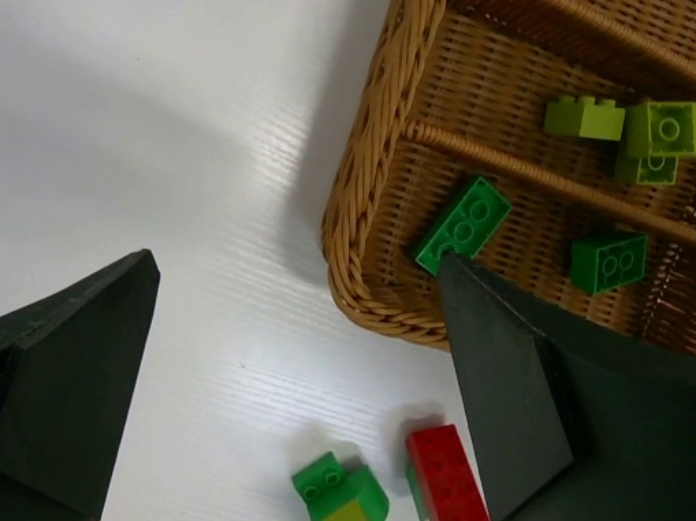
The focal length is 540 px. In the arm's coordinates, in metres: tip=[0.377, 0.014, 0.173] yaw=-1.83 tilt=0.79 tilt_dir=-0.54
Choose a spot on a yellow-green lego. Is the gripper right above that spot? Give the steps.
Yellow-green lego: at (590, 119)
Spot straight below the gripper: (230, 197)
Error right in the picture ≈ 0.206 m
Error up in the picture ≈ 0.041 m
Picture right, in the arm's axes = (cos(yaw), sin(yaw)) = (cos(-1.83), sin(-1.83)) = (-0.256, -0.967)
Picture up, in the arm's axes = (-sin(yaw), cos(yaw)) = (0.967, -0.256)
Move = error right · picture right + error up · picture up = 0.206 · (-0.256, -0.967) + 0.041 · (0.967, -0.256) = (-0.013, -0.210) m
New position = tip + move = (0.377, 0.014) + (-0.013, -0.210) = (0.364, -0.196) m
Distance to move = √((-0.013)² + (-0.210)²) = 0.210 m
Lined up (within 0.02 m)? 0.210 ≥ 0.02, so no
